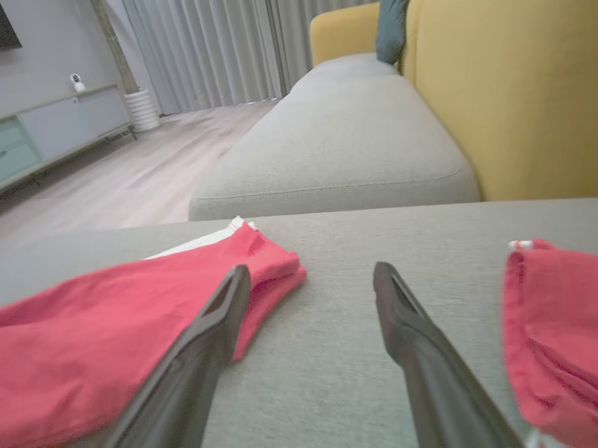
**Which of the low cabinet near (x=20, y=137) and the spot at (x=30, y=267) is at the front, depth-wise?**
The spot at (x=30, y=267).

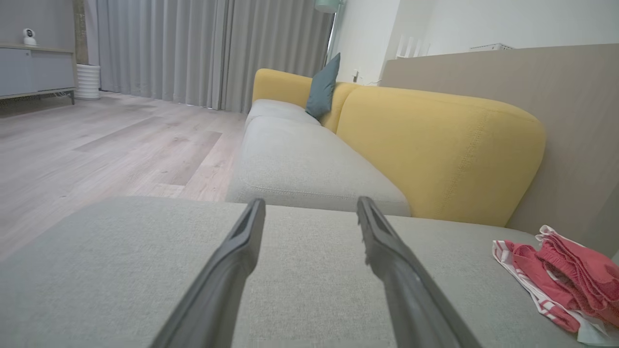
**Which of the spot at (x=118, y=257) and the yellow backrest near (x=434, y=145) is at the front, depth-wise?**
The spot at (x=118, y=257).

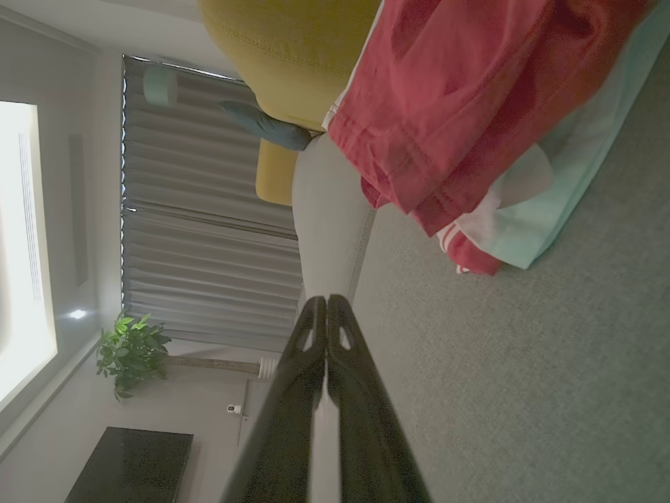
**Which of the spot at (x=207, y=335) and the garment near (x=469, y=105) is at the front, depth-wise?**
The garment near (x=469, y=105).

